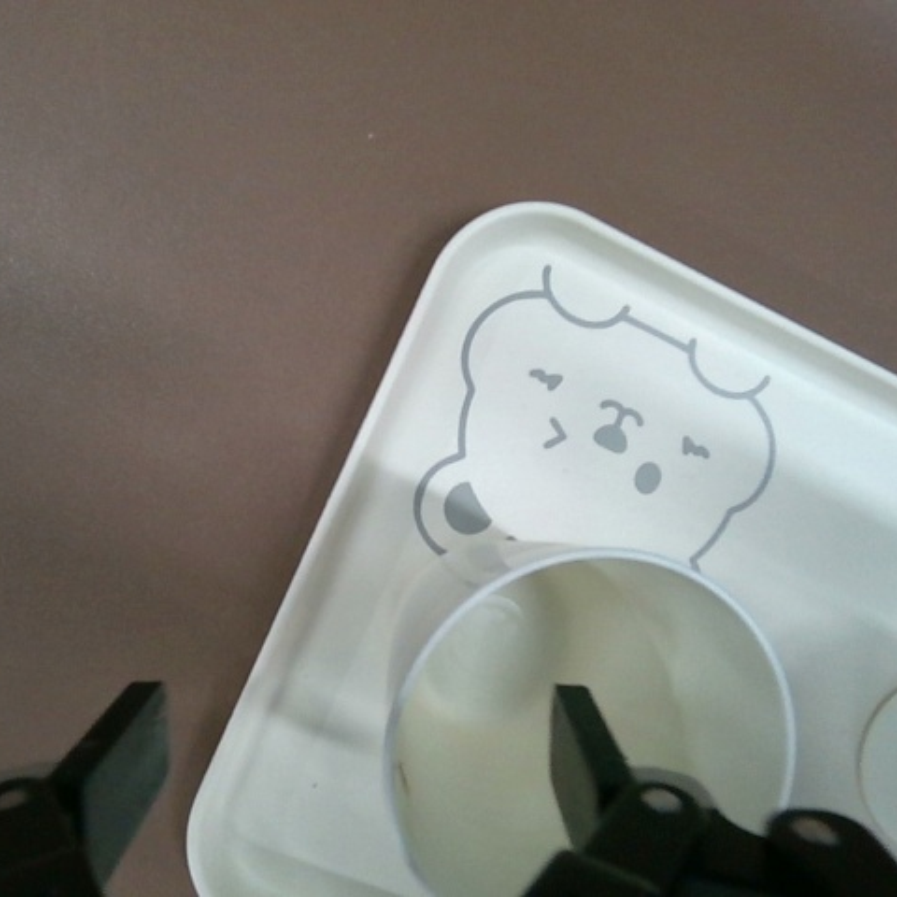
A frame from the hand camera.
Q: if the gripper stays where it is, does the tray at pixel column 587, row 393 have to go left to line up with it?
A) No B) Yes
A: B
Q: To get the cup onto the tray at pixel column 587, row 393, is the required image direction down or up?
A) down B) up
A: B
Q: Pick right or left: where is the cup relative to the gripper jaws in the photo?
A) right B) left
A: A
